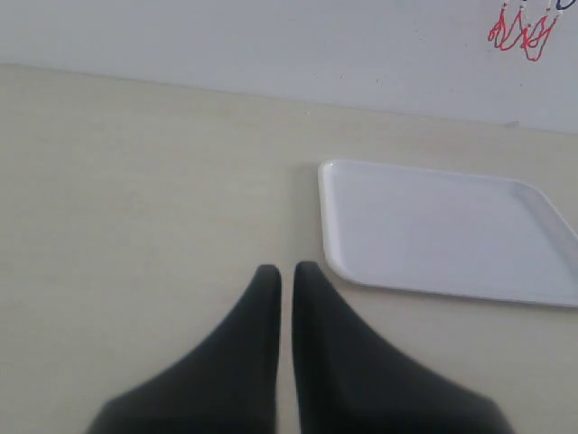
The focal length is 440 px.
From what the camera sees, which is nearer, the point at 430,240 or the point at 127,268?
the point at 127,268

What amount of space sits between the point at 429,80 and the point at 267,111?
0.24m

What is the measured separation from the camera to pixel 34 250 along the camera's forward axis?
14.06 inches

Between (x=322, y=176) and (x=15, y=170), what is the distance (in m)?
0.31

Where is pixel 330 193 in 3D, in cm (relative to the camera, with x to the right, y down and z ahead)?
(4.5, -0.3, 47.0)

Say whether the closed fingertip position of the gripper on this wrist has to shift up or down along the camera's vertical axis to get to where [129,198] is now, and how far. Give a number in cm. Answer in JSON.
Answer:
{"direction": "up", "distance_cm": 3.0}

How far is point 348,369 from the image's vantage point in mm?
67

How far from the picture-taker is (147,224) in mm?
401

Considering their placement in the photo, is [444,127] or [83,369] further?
[444,127]

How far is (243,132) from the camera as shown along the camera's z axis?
0.57 metres

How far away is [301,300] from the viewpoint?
3.81 inches

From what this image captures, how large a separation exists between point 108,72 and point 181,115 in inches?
6.03

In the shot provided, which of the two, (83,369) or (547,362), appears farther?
(547,362)

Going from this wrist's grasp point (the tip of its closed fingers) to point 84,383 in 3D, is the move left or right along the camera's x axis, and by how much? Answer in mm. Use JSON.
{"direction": "left", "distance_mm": 125}

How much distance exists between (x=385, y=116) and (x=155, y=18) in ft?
1.14

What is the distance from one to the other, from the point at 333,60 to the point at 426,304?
0.39 meters

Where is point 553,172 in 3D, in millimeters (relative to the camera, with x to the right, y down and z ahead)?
(344, -32, 581)

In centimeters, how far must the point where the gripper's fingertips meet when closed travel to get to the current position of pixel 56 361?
23.2

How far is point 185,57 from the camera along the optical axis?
2.066ft

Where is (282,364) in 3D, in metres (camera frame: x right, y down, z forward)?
(-0.003, 0.115, 0.306)

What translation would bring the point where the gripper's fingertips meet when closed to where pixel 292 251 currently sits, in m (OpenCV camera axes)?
(0.003, 0.017, 0.275)

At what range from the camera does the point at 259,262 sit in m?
0.38

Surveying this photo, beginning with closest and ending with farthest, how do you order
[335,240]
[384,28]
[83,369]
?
[83,369] < [335,240] < [384,28]

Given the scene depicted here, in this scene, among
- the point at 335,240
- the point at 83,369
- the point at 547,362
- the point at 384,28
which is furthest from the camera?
the point at 384,28

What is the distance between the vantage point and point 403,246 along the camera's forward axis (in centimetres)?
41.8

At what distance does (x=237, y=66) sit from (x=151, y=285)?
0.39 meters

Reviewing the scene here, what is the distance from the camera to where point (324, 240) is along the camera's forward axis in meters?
0.41
